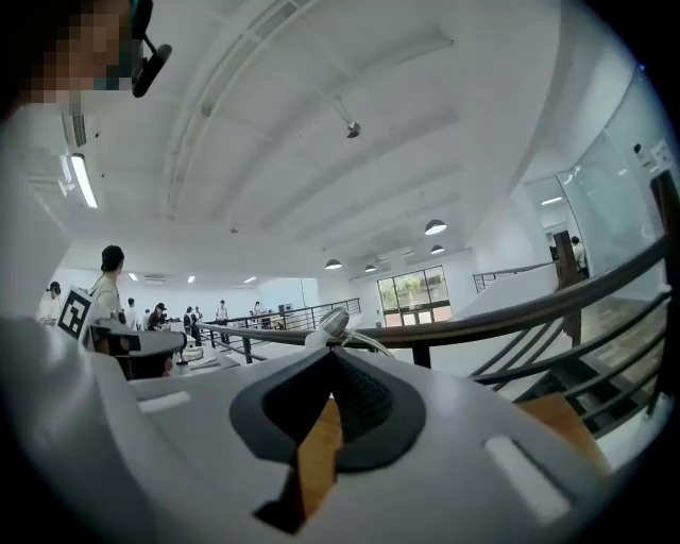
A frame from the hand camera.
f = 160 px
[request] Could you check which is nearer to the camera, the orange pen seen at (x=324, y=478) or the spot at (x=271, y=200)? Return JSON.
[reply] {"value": null}
[request] Find a lamp. Give the pixel, then the depth in feet. Return JSON.
[reply] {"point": [329, 324], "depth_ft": 1.1}
[request] How far off is the spot at (x=414, y=153) from whoever took this picture, in feet? Return JSON.
[reply] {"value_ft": 8.6}
